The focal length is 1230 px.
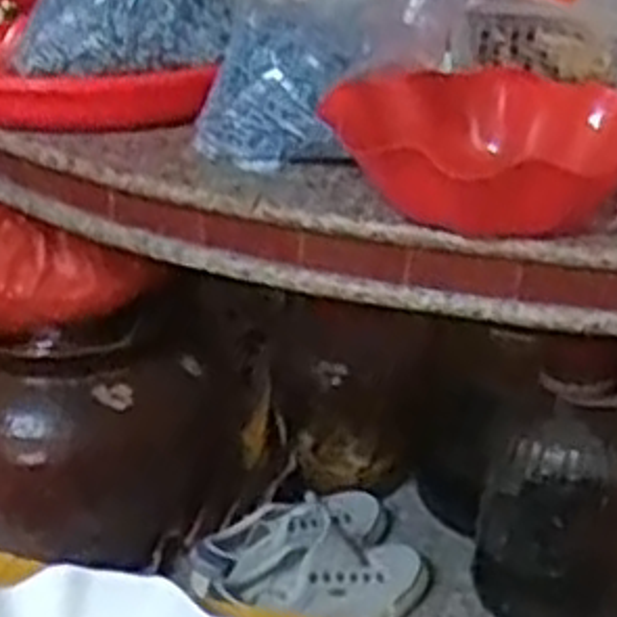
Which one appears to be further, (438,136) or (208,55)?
(208,55)

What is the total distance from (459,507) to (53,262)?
22.23 inches

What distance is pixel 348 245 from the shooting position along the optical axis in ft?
2.80

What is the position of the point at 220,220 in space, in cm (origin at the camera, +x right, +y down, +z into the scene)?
(-6.2, -6.3, 89.1)

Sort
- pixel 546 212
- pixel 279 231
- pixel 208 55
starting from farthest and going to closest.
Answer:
pixel 208 55 → pixel 279 231 → pixel 546 212

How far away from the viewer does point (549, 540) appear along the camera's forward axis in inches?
47.16

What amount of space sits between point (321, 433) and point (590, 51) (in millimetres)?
645

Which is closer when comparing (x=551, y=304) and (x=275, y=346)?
(x=551, y=304)

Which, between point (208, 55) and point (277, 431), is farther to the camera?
point (277, 431)

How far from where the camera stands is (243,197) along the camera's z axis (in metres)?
0.87

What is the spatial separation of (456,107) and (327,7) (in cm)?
13.5

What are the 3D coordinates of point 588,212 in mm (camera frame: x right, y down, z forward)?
(182, -62, 790)

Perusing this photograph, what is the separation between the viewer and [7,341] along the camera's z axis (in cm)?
119.4

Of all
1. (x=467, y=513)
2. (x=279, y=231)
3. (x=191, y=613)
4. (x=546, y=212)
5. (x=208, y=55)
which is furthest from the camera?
(x=467, y=513)

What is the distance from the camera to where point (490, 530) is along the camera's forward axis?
1.33m

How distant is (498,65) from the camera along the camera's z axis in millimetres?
970

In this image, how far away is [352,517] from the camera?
53.48 inches

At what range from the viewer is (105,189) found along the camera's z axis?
92.7 centimetres

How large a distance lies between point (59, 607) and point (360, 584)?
700 mm

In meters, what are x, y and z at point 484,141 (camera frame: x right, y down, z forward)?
(0.131, -0.125, 0.911)

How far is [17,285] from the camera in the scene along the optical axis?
112.0 cm

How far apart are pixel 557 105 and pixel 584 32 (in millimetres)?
77

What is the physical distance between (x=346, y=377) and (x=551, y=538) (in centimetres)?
33.2
